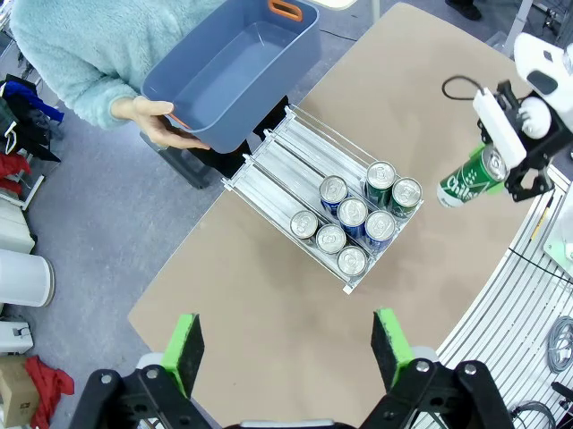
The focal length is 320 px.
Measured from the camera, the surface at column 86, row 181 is 2.053 m away.
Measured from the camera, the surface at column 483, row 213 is 0.608 m away.
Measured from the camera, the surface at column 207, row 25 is 0.520 m away.
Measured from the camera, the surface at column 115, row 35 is 0.461 m away.
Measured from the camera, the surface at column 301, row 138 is 0.737 m away.
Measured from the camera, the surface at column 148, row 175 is 1.920 m away.
